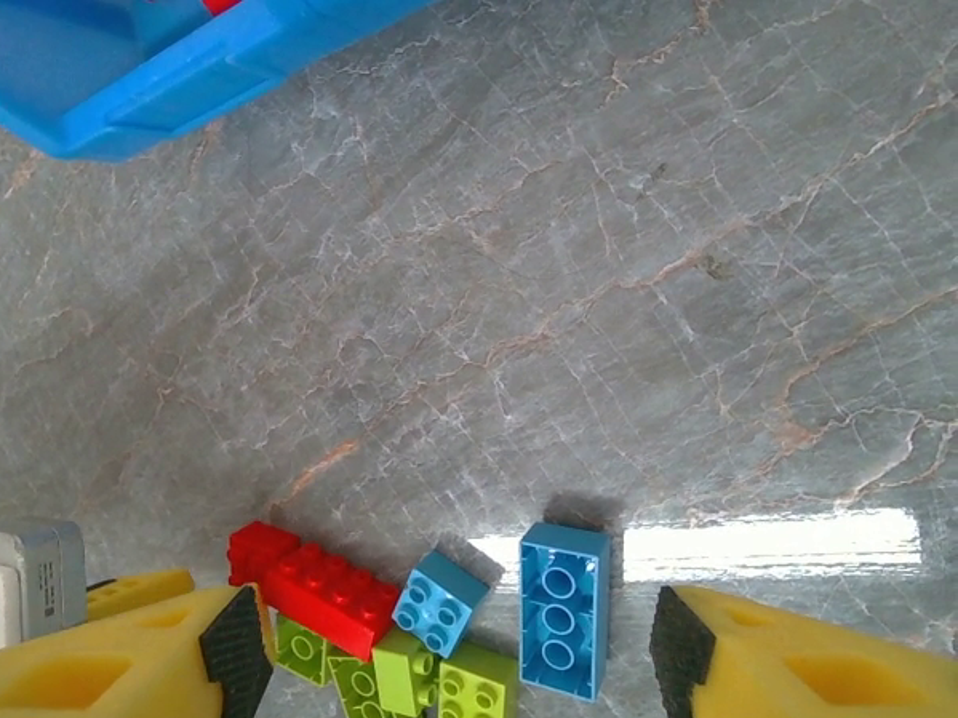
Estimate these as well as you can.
[request] In the image, is the light blue brick near (565, 560) down or up with respect to the lime brick near (475, 678)?
[reply] up
[request] Hey, if someone wanted to slide the light blue brick near (565, 560) so it lines up with the gripper, would they push it right or left in the photo?
[reply] left
[request] Quick check: if the gripper pushes 200 mm straight ahead, do the fingertips go beyond the light blue brick near (565, 560)? Reply YES or NO.
[reply] YES
